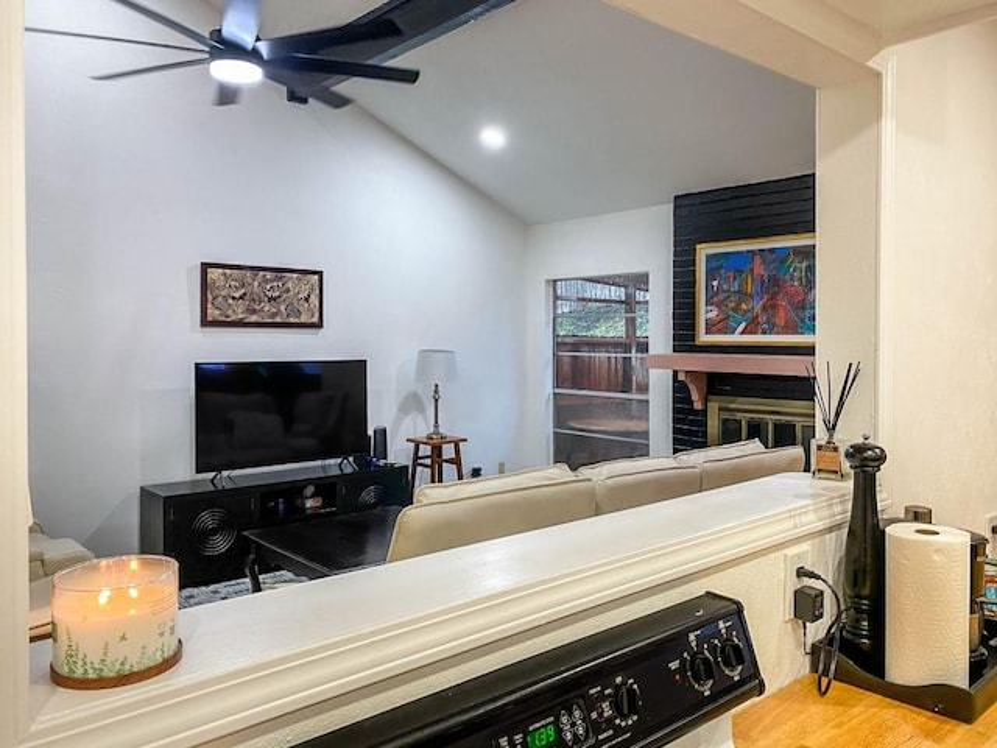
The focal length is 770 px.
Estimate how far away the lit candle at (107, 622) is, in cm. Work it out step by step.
Edges: (117, 556), (117, 686)
True size: about 12.2 cm
Size in the image = 686 - 556 = 130 px
Depth = focal length * true size / size in the image = 770 * 12.2 / 130 = 72.3 cm
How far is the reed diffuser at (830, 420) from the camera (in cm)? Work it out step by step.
Edges: (827, 361), (827, 477)
True size: about 26.5 cm
Size in the image = 477 - 361 = 116 px
Depth = focal length * true size / size in the image = 770 * 26.5 / 116 = 175.9 cm
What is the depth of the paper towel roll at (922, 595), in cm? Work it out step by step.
Edges: (927, 523), (926, 685)
True size: about 29.2 cm
Size in the image = sqrt((927 - 926)^2 + (685 - 523)^2) = 162 px
Depth = focal length * true size / size in the image = 770 * 29.2 / 162 = 138.8 cm
